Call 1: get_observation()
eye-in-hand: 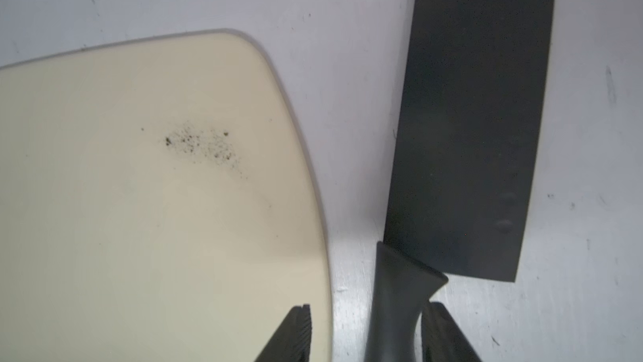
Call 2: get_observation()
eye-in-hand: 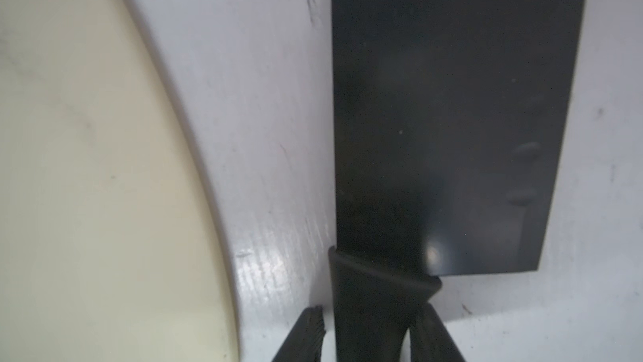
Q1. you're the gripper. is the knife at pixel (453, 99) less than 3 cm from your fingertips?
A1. No

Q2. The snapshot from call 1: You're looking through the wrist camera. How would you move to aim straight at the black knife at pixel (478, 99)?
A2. 6.2 cm to the right, 5.5 cm up

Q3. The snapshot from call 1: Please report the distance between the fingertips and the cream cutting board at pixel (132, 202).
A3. 12.3 cm

